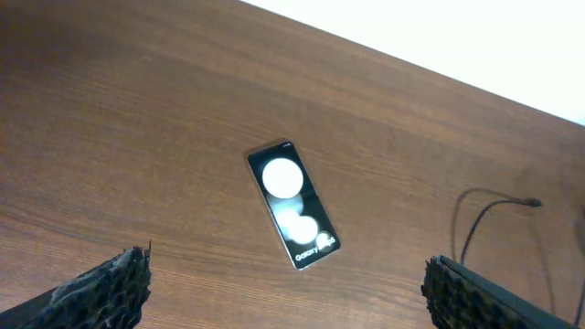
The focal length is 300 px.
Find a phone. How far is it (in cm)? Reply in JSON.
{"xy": [303, 224], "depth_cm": 39.5}
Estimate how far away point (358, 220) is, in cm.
42.3
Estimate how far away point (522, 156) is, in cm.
54.7
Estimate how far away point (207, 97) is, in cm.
42.7
